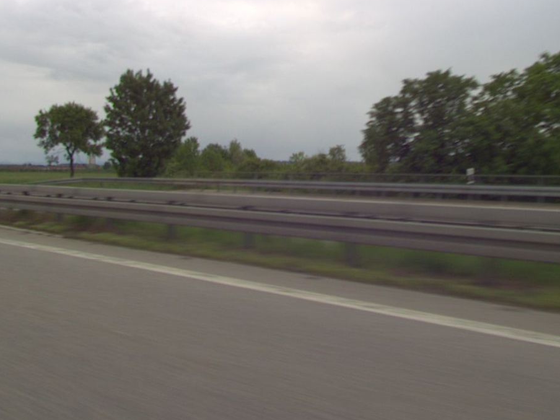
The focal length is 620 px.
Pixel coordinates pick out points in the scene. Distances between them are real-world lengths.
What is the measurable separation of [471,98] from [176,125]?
25.7 metres

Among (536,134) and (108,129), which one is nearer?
(536,134)

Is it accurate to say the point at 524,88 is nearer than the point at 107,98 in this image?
Yes

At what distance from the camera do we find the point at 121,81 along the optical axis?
166 ft

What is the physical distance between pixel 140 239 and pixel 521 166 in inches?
1005

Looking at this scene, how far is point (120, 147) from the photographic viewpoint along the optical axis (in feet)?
166

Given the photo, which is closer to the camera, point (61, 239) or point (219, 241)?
point (219, 241)

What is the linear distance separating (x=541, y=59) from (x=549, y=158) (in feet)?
24.2

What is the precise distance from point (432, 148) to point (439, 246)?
80.7 ft

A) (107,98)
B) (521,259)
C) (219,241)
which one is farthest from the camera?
(107,98)

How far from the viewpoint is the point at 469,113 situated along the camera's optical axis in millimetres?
31239

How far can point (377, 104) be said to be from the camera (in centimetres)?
3456

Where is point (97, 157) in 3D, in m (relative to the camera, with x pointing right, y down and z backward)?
(-17.26, -4.87, -58.91)

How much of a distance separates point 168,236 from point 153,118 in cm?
3932

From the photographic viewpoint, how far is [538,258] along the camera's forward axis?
6.37m

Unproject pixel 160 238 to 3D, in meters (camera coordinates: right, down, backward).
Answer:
(-2.21, 0.50, -11.57)

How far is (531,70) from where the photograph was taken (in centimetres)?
3674

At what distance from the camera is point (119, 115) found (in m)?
48.9

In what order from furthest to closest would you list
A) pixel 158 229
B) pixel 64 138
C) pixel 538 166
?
pixel 64 138 > pixel 538 166 > pixel 158 229

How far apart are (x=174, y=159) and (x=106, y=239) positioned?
42.4m

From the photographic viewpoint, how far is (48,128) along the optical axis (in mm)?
57223

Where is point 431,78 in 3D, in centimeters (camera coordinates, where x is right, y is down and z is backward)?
(815, -686, -3246)

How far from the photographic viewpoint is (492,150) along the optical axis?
106 ft
